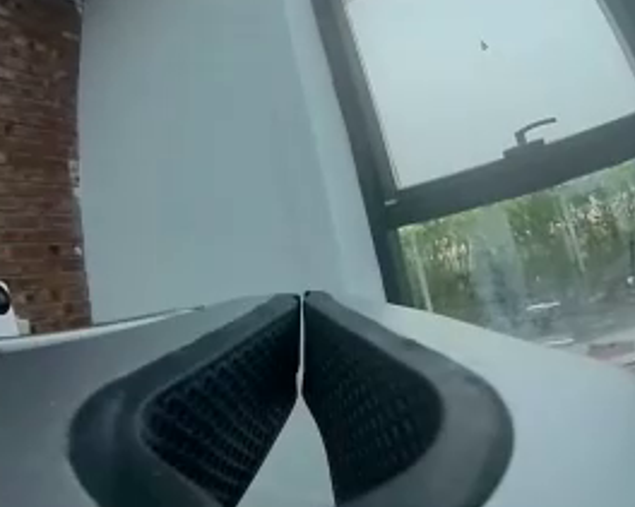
| the point at (506, 200)/the point at (576, 135) farther from lens | the point at (506, 200) |
| camera depth of the point at (436, 231) | 112.2 centimeters |
| the point at (496, 193) depth from viewpoint | 95.7 centimeters |
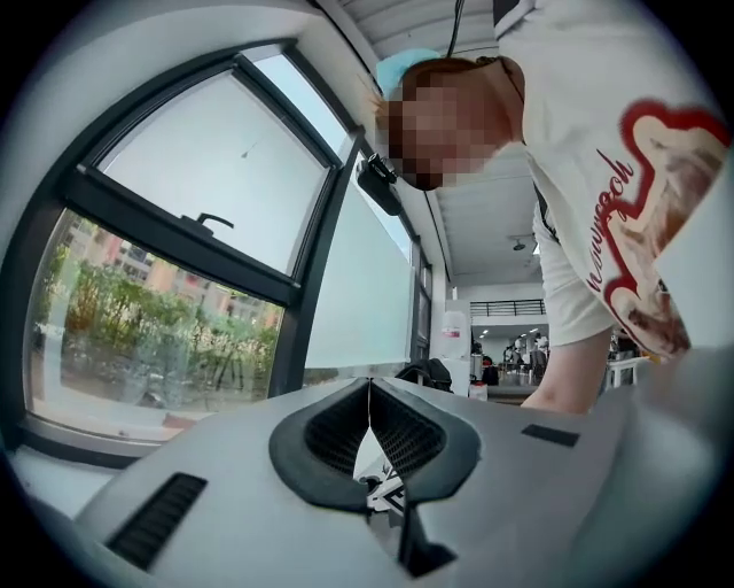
| the point at (229, 234)/the point at (482, 190) farther from lens | the point at (482, 190) |
| camera depth of the point at (356, 214) | 120.6 centimeters |
| the point at (463, 206) depth from viewpoint | 218.7 centimeters |
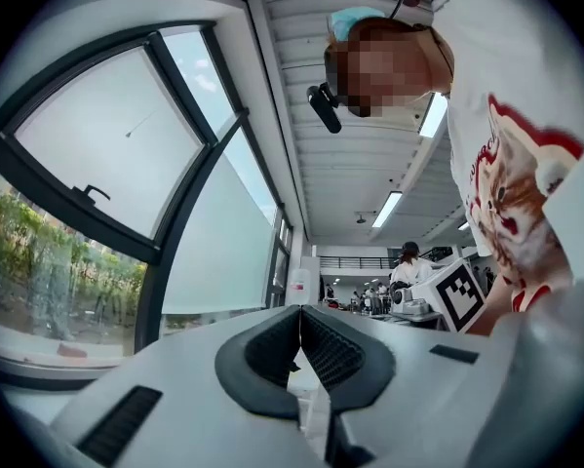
| the point at (295, 150)/the point at (345, 271) farther from lens | the point at (345, 271) |
| camera depth of the point at (326, 155) | 202.4 centimeters |
| the point at (339, 234) depth from viewpoint | 445.5 centimeters |
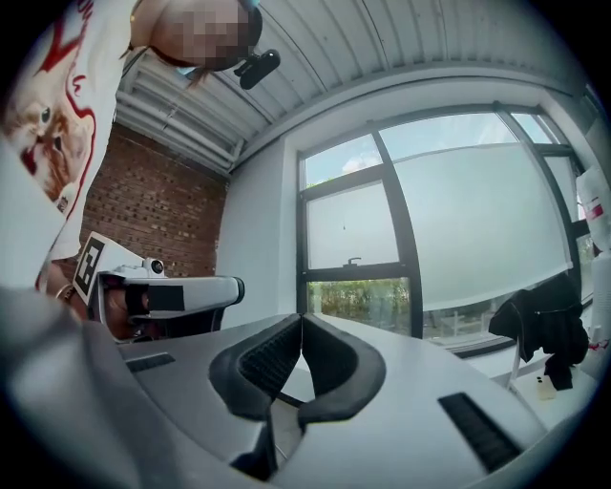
| the point at (219, 121)/the point at (422, 132) farther from lens | the point at (219, 121) |
| camera depth of the point at (397, 311) | 90.1 centimeters |
| the point at (231, 254) depth from viewpoint | 152.4 centimeters |
